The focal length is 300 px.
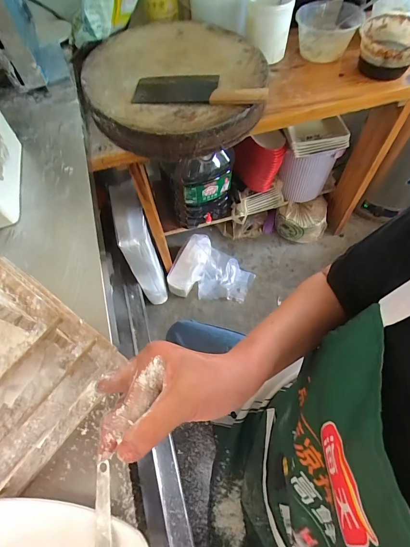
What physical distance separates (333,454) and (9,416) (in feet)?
0.872

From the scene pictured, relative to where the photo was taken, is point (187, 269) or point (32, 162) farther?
point (187, 269)

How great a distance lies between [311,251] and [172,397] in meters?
1.328

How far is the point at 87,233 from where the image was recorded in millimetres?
496

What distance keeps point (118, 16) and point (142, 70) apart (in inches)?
6.89

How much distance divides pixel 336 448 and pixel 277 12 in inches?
31.64

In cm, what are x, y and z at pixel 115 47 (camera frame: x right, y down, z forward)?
(-21.7, -54.8, 72.9)

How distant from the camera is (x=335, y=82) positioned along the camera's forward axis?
0.804 m

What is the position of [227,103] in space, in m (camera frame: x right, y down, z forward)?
(0.048, -0.359, 0.635)

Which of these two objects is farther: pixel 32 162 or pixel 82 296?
pixel 32 162

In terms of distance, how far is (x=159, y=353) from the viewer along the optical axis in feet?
0.740

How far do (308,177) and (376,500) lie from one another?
4.019 ft

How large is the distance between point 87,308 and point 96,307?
0.043 feet

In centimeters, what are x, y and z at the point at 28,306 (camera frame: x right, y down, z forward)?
(-14.4, 2.6, 24.5)

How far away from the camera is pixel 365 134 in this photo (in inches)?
46.83

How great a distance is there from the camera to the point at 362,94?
0.768 m

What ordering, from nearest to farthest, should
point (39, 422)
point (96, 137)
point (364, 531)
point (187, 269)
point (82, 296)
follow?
point (364, 531) < point (39, 422) < point (82, 296) < point (96, 137) < point (187, 269)

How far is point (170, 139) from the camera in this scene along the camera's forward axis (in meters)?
0.610

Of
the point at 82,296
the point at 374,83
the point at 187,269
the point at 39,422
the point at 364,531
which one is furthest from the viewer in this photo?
the point at 187,269

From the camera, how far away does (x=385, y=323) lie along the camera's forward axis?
22.1cm

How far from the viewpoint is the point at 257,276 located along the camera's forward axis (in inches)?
52.96

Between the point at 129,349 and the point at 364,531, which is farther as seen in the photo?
the point at 129,349

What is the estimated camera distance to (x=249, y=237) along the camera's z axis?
1464mm
